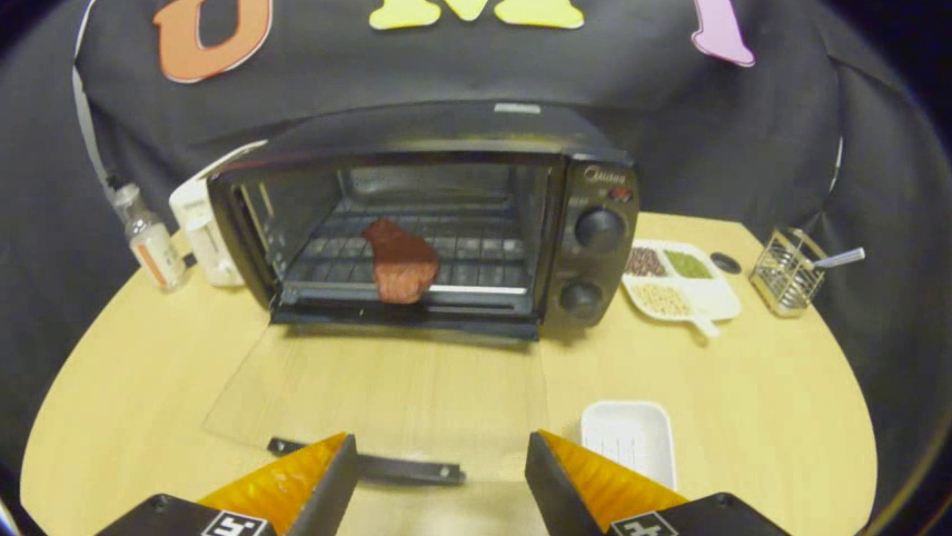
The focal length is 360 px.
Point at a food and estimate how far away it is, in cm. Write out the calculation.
Location: (399, 259)
Opposite edges: (374, 266), (435, 252)
Size in the image = sqrt((435 - 374)**2 + (266 - 252)**2) = 63 px
True size ~ 5.9 cm
Depth = focal length * true size / size in the image = 360 * 5.9 / 63 = 33.7 cm
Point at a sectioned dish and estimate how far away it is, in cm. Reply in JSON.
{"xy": [680, 279], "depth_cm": 37.6}
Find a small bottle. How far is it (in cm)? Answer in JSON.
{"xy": [151, 246], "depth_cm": 37.7}
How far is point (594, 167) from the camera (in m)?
0.208
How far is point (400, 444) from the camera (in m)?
0.257
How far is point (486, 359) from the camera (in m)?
0.329
